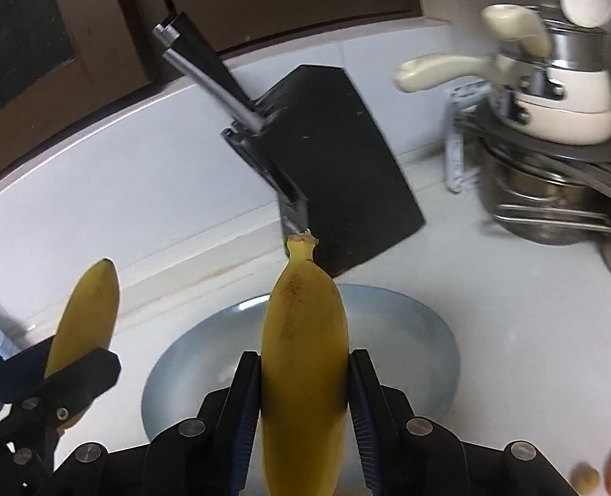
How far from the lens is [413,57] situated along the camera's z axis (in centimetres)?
41.9

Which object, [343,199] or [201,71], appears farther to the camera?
[343,199]

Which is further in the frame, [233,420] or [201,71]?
[201,71]

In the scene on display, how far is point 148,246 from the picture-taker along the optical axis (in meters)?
0.439

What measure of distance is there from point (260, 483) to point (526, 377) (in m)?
0.254

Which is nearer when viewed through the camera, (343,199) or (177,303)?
(343,199)

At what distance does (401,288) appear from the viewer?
15.23 inches

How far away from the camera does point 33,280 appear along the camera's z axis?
0.393 meters

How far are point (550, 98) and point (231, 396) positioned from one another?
396mm

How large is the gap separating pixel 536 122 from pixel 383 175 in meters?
0.189

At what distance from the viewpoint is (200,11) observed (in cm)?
35.7

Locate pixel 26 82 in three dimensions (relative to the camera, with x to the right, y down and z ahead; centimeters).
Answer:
(-33.8, -20.9, 29.3)

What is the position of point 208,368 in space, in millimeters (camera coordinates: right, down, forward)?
(-104, 128, 353)

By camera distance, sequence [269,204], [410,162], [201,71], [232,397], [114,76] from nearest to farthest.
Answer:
[232,397]
[201,71]
[114,76]
[269,204]
[410,162]

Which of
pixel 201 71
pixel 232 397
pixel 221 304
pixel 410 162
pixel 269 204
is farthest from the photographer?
pixel 410 162

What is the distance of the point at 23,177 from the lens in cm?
32.2

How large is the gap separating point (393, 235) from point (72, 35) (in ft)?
1.524

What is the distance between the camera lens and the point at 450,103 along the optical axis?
1.305 feet

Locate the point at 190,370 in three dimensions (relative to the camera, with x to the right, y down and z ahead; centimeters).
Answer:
(-12.4, 13.2, 35.2)

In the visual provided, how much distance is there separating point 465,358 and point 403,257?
15.9cm

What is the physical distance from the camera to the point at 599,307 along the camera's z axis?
0.286 metres

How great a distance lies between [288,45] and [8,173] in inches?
16.14

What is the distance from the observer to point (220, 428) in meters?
0.077
